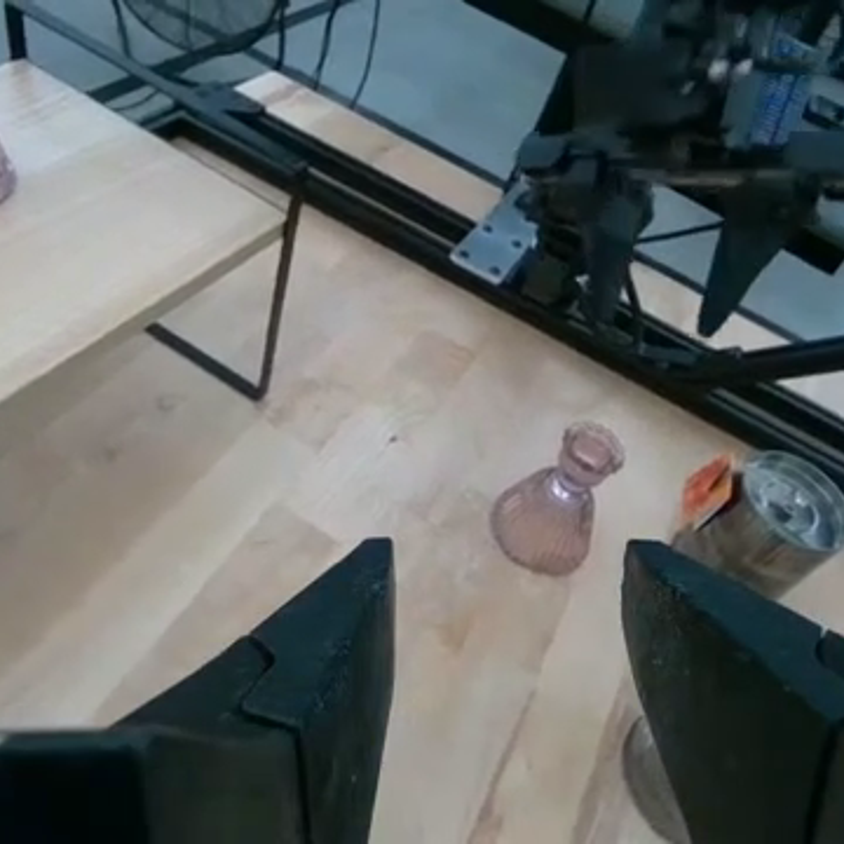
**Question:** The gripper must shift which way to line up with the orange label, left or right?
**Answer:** Right

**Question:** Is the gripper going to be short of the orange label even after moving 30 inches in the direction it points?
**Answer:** No

